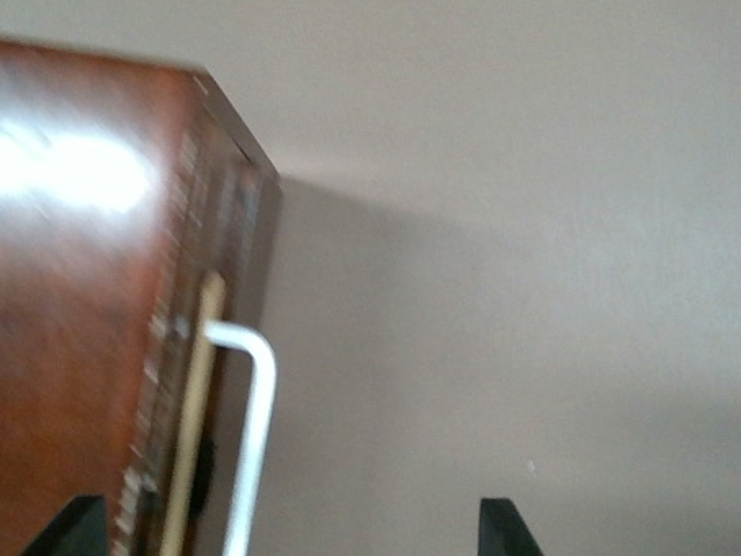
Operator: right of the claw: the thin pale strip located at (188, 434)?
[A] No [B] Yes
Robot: A
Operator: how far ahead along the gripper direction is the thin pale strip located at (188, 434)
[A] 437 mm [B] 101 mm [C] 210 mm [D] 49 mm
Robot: B
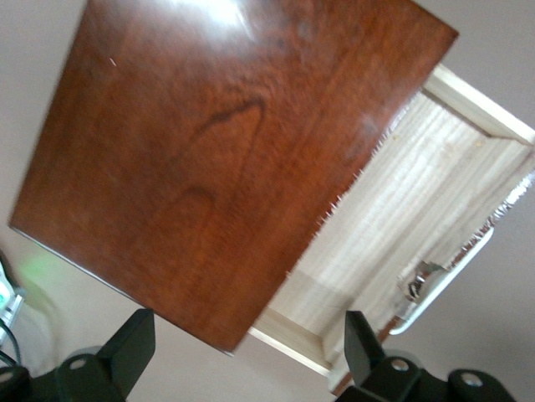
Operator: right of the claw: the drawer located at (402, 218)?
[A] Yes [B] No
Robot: A
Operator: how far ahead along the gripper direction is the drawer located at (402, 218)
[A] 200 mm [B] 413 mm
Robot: A
